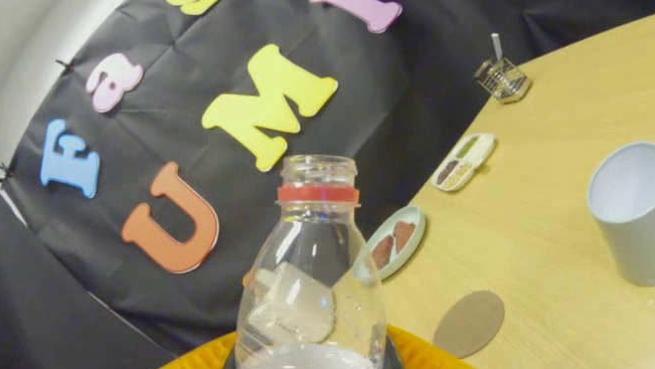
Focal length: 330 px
* **farther item, the surface at (160,305) vs the round coaster located at (469,322):** The surface at (160,305)
* **distant one of the table located at (555,330), the bottle located at (308,330):** The table
* **camera-to-surface at (409,101) distance:** 864 mm
* **the surface at (386,31) distance to camera:** 863 mm
* **the surface at (92,303) depth value:** 758 mm
